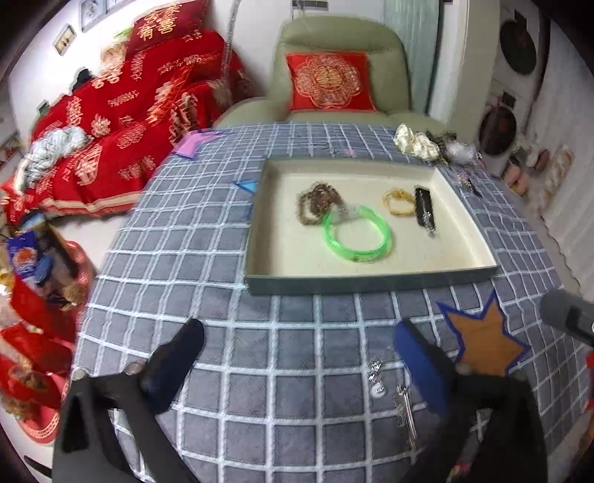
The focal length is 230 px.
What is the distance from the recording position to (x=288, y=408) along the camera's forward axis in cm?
15.3

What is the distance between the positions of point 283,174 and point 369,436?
0.35 m

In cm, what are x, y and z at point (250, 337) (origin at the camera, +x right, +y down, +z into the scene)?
(-4.3, 7.4, 19.1)

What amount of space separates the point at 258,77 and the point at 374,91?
897mm

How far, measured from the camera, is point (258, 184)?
0.28 metres

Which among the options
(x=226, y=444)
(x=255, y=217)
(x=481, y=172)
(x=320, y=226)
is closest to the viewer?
(x=226, y=444)

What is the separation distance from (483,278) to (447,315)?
7.8 centimetres

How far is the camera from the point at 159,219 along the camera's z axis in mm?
291

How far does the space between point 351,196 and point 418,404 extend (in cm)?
26.8

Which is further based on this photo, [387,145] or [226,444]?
[387,145]

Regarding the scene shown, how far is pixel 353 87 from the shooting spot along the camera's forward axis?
850mm

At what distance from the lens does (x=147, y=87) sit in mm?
977

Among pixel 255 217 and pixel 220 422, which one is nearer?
pixel 220 422

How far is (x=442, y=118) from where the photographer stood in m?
0.96

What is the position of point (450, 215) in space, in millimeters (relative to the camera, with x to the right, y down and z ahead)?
(232, -59, 294)

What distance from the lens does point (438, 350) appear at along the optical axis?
2.98 inches

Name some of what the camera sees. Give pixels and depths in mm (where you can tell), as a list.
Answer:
- brown bead bracelet (317, 206)
- green bangle (356, 236)
- sofa (123, 123): 1070 mm
- black hair clip (423, 207): 288 mm
- table (208, 237): 266 mm
- yellow cord bracelet (399, 200)

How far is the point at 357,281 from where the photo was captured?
198 mm
